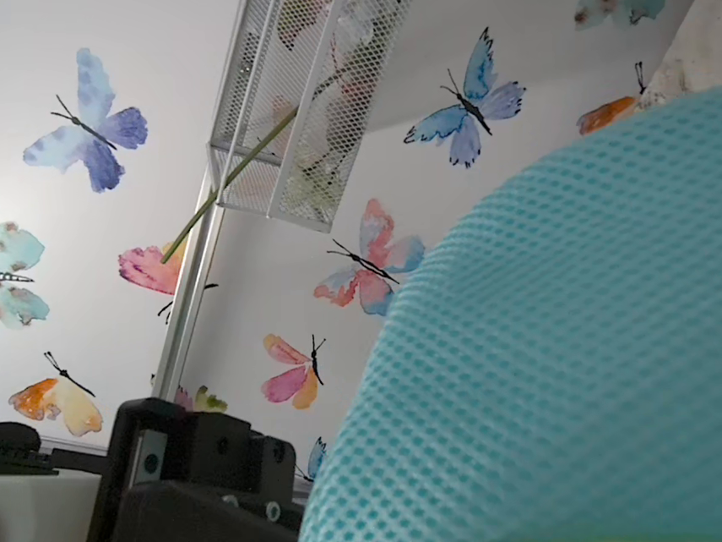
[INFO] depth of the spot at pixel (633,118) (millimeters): 130
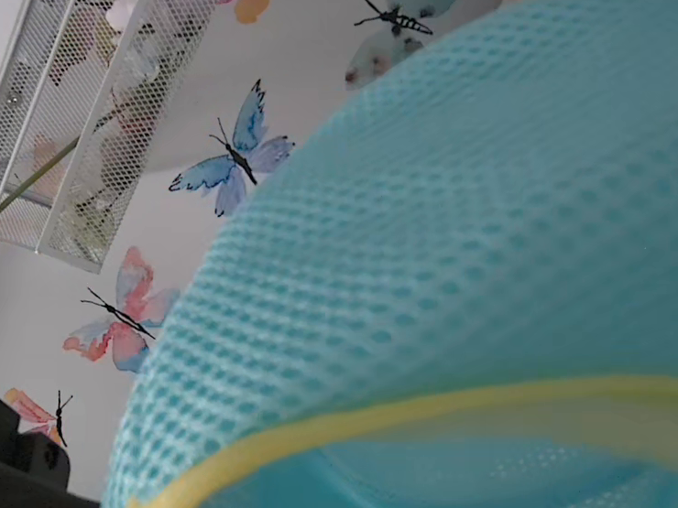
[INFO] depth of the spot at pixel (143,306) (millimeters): 698
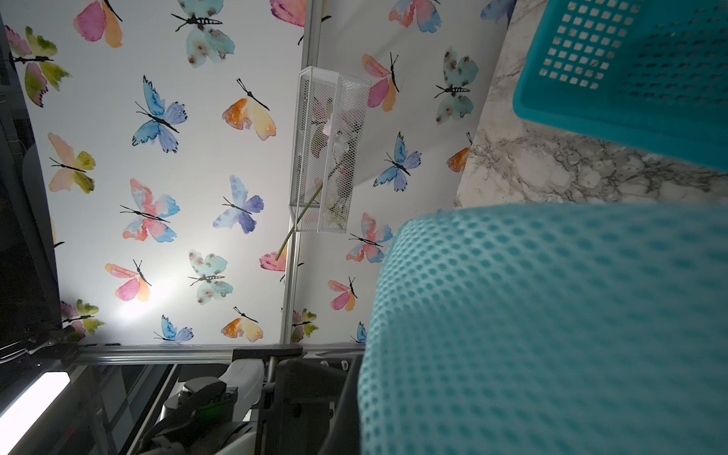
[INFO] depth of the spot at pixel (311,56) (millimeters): 509
